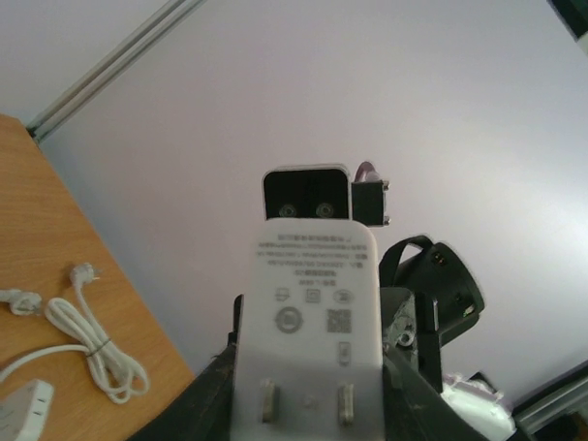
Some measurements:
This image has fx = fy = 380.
Question: How far must the end effector move forward until its tips are level with the white power strip at (24,409)? Give it in centimeters. No need to be exact.
Answer: 16 cm

Question: Tell me the horizontal and vertical moves to align the end effector with the white power strip at (24,409). Give it in centimeters. No need to be exact.
Answer: 25 cm to the left, 22 cm down

